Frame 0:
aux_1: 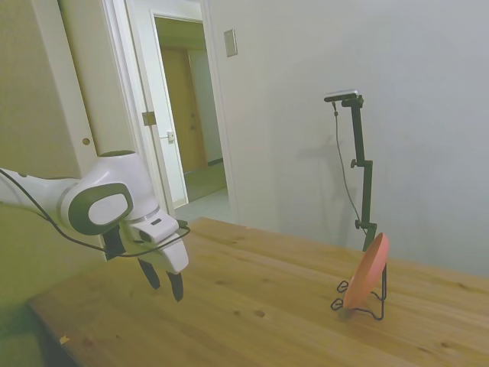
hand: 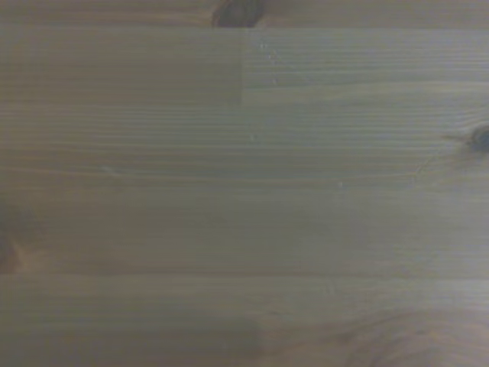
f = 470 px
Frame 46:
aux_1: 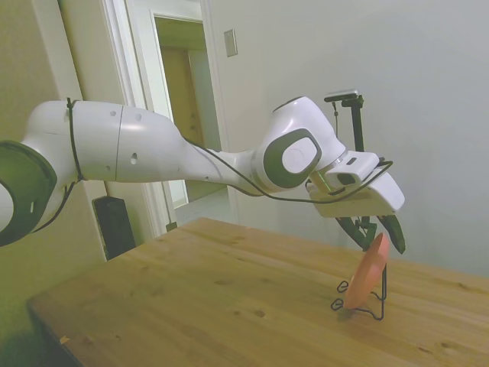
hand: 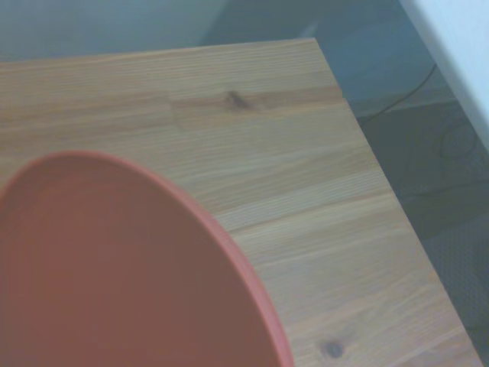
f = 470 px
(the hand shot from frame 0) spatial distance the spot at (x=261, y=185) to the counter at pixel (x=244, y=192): 0.009 m
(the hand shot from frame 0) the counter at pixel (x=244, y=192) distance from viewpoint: 0.251 m
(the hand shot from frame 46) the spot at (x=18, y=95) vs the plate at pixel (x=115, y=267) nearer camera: the plate at pixel (x=115, y=267)
